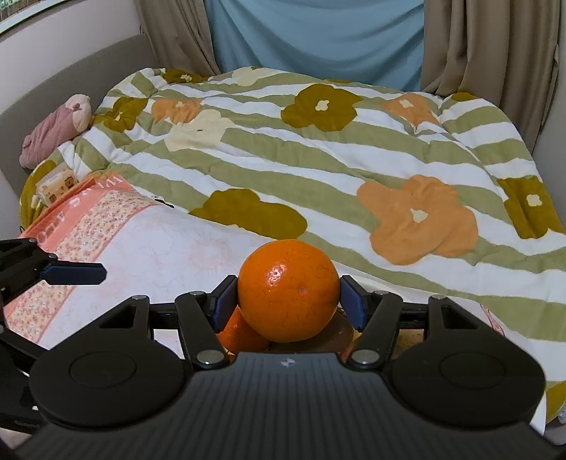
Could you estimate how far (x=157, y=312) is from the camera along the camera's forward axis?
0.09 metres

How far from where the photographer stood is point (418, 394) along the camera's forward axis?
41 mm

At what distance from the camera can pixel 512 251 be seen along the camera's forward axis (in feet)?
1.32

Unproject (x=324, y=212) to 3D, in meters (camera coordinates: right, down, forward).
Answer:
(0.077, -0.014, 0.538)

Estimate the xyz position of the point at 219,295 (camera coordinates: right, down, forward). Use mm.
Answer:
(-30, 34, 110)

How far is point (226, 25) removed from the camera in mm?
1183

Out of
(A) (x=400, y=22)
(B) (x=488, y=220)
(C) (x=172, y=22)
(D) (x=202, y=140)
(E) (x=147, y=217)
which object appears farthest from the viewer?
(C) (x=172, y=22)

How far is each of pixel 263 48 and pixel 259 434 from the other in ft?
5.11

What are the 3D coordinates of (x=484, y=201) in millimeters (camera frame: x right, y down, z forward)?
(453, -40, 482)

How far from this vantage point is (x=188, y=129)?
0.84m

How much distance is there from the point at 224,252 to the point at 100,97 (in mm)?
1311

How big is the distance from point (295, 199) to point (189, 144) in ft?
1.44

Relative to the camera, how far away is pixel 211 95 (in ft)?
3.29

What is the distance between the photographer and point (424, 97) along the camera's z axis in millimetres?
870

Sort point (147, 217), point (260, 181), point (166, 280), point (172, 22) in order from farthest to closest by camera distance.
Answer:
point (172, 22) → point (260, 181) → point (147, 217) → point (166, 280)

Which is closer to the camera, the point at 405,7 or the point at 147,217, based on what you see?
the point at 147,217

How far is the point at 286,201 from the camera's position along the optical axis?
0.57 meters

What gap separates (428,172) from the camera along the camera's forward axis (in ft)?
1.88

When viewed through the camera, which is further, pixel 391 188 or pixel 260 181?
pixel 260 181

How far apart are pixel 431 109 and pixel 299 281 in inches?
39.15

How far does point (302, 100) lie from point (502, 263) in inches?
29.87

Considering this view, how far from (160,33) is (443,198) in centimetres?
166.1

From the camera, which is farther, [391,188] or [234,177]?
[234,177]
